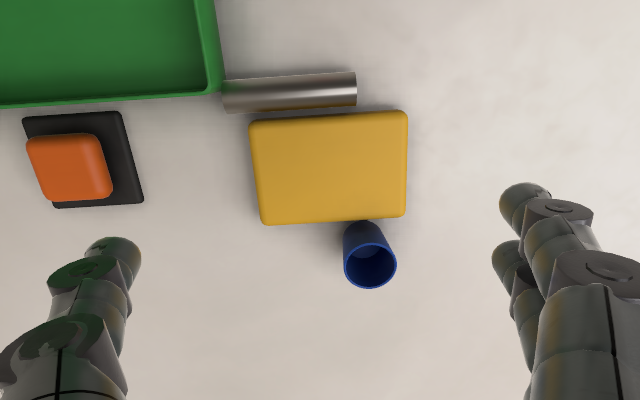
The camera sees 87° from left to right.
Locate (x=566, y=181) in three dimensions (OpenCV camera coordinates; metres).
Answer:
(0.244, -0.018, 0.334)

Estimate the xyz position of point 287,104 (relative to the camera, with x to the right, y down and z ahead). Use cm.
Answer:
(-2.7, -7.9, 27.9)

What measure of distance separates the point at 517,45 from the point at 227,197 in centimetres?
29.5

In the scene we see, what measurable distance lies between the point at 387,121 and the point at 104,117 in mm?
249

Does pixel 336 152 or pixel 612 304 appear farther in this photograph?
pixel 336 152

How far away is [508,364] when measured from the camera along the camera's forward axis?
42.0cm

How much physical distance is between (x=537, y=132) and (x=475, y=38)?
10.7 centimetres

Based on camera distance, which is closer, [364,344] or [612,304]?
[612,304]

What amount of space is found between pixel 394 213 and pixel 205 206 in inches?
7.33

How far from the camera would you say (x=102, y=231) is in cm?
34.7

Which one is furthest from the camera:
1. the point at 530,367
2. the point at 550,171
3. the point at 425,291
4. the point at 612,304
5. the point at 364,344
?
the point at 364,344

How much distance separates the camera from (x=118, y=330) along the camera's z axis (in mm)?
87

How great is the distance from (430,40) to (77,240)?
39.4 centimetres

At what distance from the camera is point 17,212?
0.339 meters

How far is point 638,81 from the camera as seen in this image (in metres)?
0.301

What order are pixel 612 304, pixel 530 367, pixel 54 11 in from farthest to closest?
1. pixel 54 11
2. pixel 530 367
3. pixel 612 304

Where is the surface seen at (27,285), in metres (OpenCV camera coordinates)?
(-0.321, 0.094, 0.370)

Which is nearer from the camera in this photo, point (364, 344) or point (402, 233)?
point (402, 233)

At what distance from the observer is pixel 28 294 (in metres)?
0.374

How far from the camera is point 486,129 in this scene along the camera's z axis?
1.031ft

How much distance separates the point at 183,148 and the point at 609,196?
0.423 metres

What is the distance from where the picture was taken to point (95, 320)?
79 millimetres

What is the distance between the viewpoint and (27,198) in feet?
1.094
